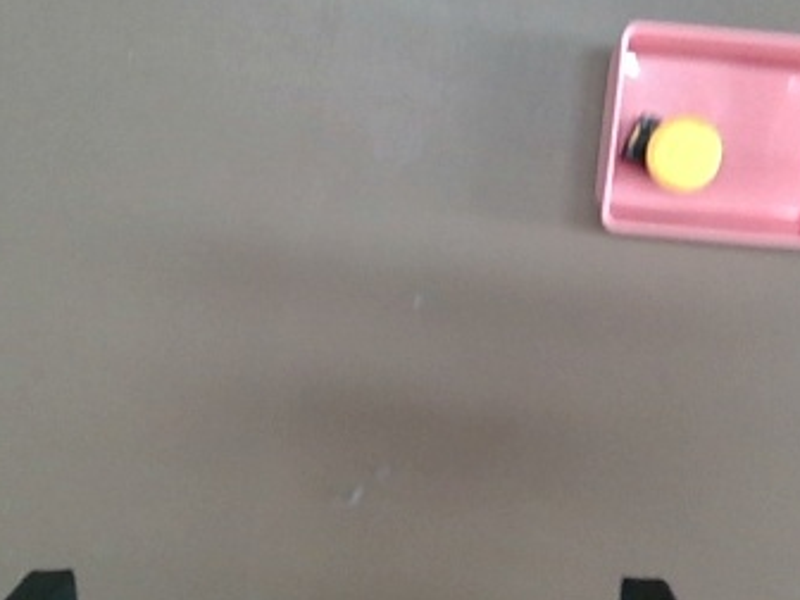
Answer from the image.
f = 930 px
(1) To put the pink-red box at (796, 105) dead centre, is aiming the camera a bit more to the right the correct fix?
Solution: yes
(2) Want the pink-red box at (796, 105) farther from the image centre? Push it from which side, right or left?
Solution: left
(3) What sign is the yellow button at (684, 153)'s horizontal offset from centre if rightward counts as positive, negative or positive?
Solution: positive
